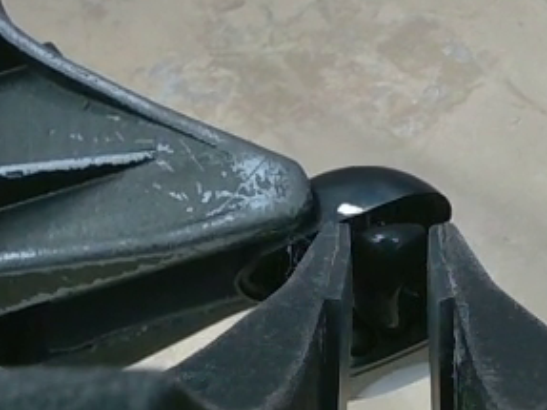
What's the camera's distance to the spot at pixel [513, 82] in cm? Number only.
40.8

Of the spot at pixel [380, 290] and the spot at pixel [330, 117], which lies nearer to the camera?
spot at pixel [380, 290]

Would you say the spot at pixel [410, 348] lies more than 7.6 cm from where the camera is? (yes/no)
yes

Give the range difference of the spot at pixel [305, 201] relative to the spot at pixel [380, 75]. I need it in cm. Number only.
-29.5

